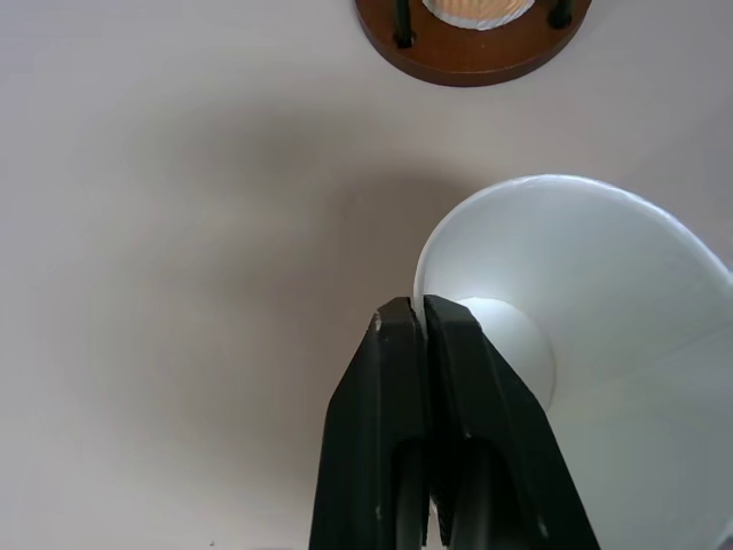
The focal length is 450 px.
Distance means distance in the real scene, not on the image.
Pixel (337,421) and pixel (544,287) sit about 9.1 cm from each other.
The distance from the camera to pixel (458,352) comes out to 7.0 cm.
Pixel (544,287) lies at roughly 13.3 cm from the camera.
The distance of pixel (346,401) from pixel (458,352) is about 1.9 cm.
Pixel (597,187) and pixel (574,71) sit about 13.0 cm from each other.
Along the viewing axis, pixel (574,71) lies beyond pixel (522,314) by 4.3 cm.
